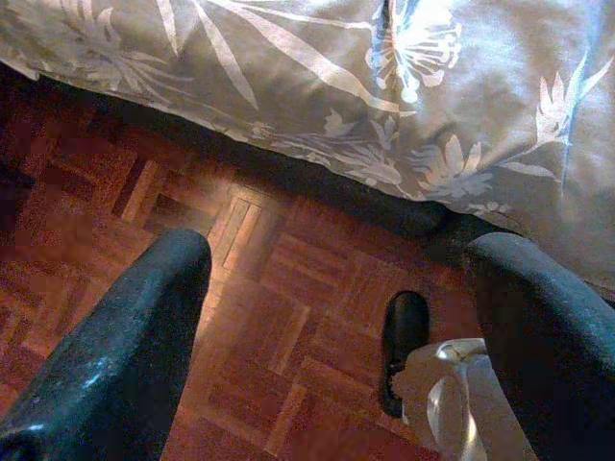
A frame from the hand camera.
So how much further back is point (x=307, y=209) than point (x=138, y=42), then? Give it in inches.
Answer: 14.4 inches
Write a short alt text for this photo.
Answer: A gripper's view of a wooden floor beside shiny fabric with a floral pattern.
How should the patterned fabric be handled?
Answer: Gently, to avoid snagging it
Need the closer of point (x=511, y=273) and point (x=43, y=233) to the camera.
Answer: point (x=511, y=273)
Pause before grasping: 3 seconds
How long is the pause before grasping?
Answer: 3 seconds
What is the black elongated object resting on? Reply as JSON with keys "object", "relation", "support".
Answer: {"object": "black elongated object", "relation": "on", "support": "wooden floor"}
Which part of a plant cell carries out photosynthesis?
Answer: The chloroplast
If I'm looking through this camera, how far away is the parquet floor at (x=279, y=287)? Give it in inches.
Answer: 27.2 inches
